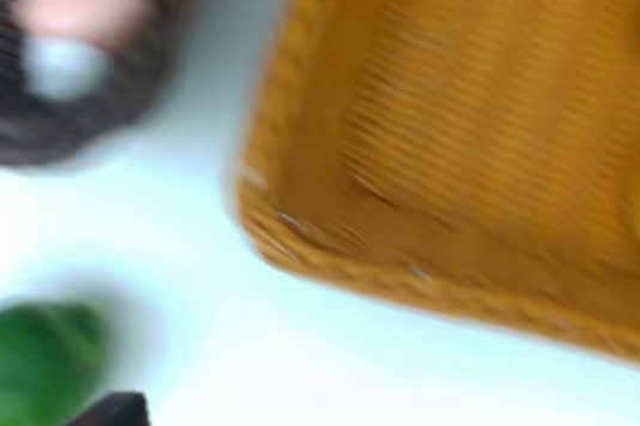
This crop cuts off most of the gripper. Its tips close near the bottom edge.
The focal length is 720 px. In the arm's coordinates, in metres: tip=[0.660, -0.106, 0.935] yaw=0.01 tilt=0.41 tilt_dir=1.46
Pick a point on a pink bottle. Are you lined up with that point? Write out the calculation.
Pink bottle: pixel (83, 5)
Where the gripper would land: (367, 311)
Error right in the picture ~ -0.107 m
Error up in the picture ~ 0.121 m
Picture right, in the arm's axes = (cos(yaw), sin(yaw)) = (cos(0.01), sin(0.01)) = (1.000, 0.010)
Picture up, in the arm's axes = (-sin(yaw), cos(yaw)) = (-0.010, 1.000)
Move = error right * picture right + error up * picture up = -0.107 * (1.000, 0.010) + 0.121 * (-0.010, 1.000) = (-0.108, 0.120) m
Target = tip + move = (0.660, -0.106) + (-0.108, 0.120) = (0.552, 0.014) m
Length of the move = sqrt((-0.108)**2 + 0.120**2) = 0.161 m
Lined up (within 0.02 m)? 0.161 >= 0.02, so no
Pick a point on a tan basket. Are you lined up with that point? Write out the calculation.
Tan basket: pixel (468, 106)
Where the gripper would land: (367, 311)
Error right in the picture ~ 0.046 m
Error up in the picture ~ 0.094 m
Picture right, in the arm's axes = (cos(yaw), sin(yaw)) = (cos(0.01), sin(0.01)) = (1.000, 0.010)
Picture up, in the arm's axes = (-sin(yaw), cos(yaw)) = (-0.010, 1.000)
Move = error right * picture right + error up * picture up = 0.046 * (1.000, 0.010) + 0.094 * (-0.010, 1.000) = (0.045, 0.094) m
Target = tip + move = (0.660, -0.106) + (0.045, 0.094) = (0.705, -0.012) m
Length of the move = sqrt(0.045**2 + 0.094**2) = 0.104 m
Lined up (within 0.02 m)? 0.104 >= 0.02, so no
